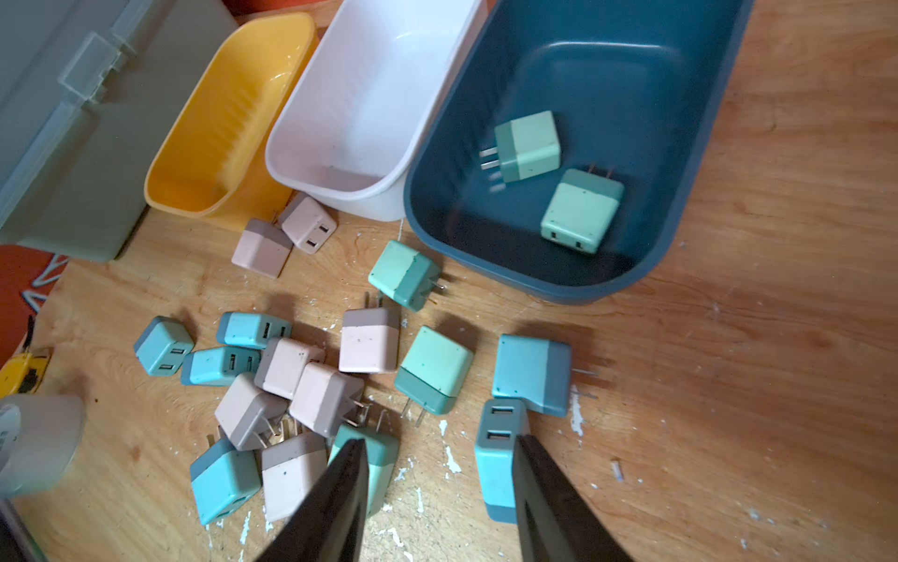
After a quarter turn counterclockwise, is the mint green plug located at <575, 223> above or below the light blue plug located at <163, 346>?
above
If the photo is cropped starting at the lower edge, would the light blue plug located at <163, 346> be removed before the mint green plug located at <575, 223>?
yes
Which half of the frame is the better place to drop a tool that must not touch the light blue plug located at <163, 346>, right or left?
right
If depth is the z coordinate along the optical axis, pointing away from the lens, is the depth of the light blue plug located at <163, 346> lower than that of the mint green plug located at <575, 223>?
no
